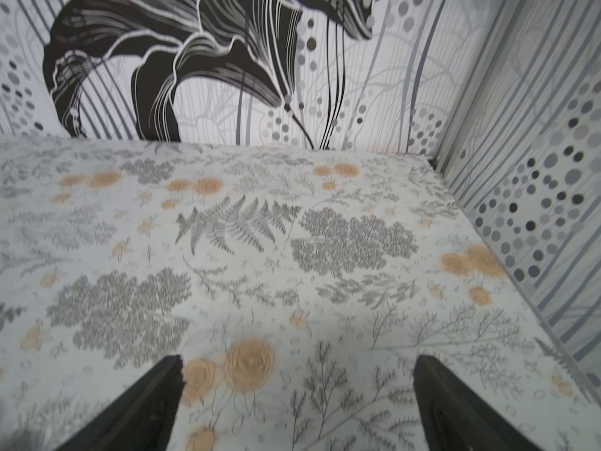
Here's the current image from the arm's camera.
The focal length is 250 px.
Any idea how far the point at (21, 189) is from the point at (555, 326) in inches? Format: JSON
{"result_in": 26.1}
Check the photo: how much farther is the point at (265, 217) than the point at (307, 434) in inches? Format: JSON
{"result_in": 5.8}
How far away from the viewer does the point at (487, 85) sit in inches? Format: JSON
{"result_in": 14.7}
Depth of the point at (21, 224) from the viewer in inches? Format: JSON
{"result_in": 11.2}
What's the distance from my viewpoint to the point at (555, 326) in inches? Format: JSON
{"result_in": 11.2}
How far are the point at (21, 224) and the point at (376, 365) from each other in inches? Format: JSON
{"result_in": 15.8}
Estimate the distance between the camera and the point at (376, 365). Give it in inches. Format: JSON
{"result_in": 8.1}
